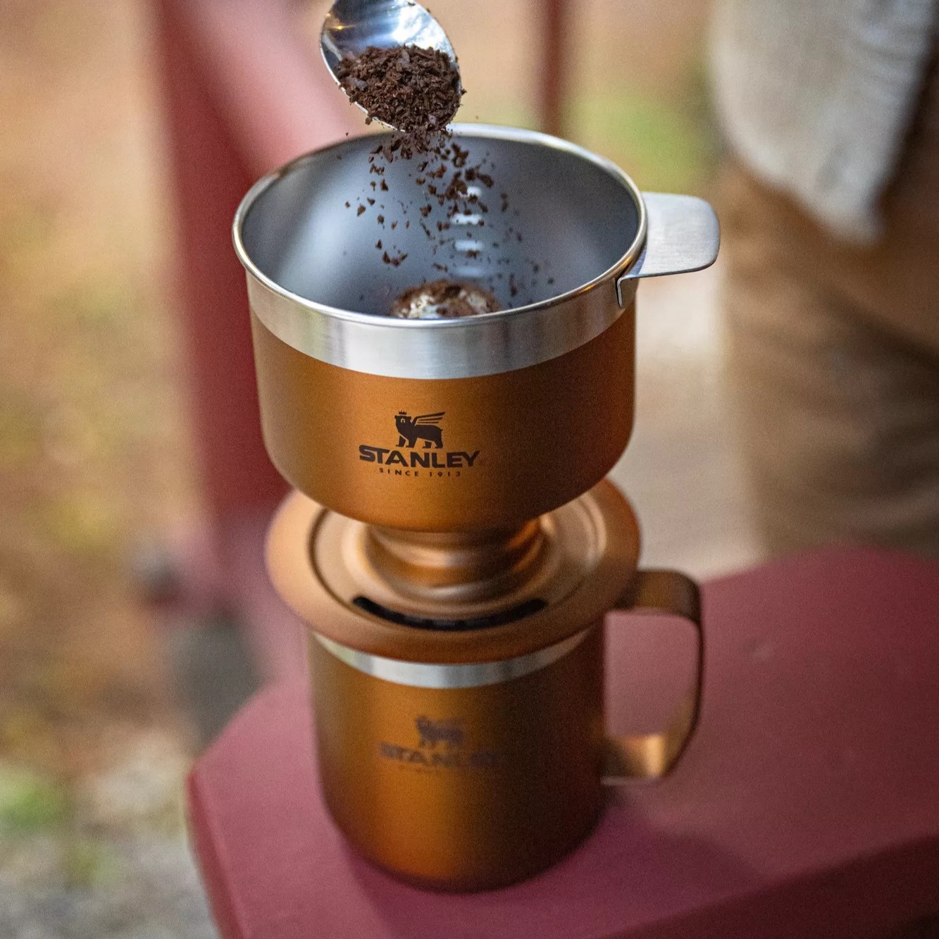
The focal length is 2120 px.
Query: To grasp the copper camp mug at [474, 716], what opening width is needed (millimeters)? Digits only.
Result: 116
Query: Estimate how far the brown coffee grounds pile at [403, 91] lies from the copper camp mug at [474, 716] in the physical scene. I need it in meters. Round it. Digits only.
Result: 0.18
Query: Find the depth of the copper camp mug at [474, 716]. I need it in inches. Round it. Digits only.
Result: 25
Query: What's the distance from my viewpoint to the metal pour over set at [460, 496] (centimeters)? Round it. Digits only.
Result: 58
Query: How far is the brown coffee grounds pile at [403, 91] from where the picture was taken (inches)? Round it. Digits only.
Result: 23
